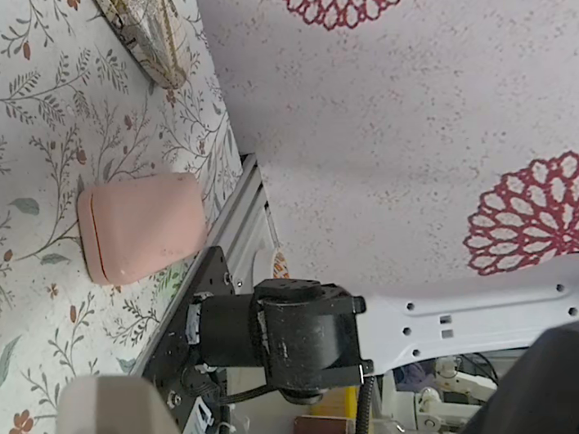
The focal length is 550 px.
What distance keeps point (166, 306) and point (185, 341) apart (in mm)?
35

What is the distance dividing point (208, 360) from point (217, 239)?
151 millimetres

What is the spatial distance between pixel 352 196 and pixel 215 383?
347 millimetres

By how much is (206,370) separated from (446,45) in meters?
0.442

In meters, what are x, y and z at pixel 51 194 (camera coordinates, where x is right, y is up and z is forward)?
(-0.159, 0.014, 0.341)

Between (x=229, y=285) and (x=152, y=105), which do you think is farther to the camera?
(x=229, y=285)

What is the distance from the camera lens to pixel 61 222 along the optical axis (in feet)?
1.146

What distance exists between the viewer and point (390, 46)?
0.701 meters

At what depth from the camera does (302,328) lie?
1.477 ft

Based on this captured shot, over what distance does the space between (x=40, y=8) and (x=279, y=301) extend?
0.918 ft

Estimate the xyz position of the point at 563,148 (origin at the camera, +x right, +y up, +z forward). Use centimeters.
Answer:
(29.5, 7.2, 72.9)

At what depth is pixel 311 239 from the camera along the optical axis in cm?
83.8

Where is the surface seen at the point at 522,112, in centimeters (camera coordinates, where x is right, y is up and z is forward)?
(25.0, 11.1, 71.7)

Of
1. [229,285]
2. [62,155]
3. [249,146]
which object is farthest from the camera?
[249,146]

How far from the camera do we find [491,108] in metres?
0.719

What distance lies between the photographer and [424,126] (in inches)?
29.07

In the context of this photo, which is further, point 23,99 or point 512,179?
point 512,179

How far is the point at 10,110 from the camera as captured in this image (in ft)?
1.024

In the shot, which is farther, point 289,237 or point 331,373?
point 289,237

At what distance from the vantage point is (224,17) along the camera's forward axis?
0.707 m

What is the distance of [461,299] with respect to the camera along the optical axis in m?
0.470

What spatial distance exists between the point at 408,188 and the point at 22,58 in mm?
553

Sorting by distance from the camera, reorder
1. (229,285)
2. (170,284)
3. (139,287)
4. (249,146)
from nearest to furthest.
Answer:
(139,287), (170,284), (229,285), (249,146)
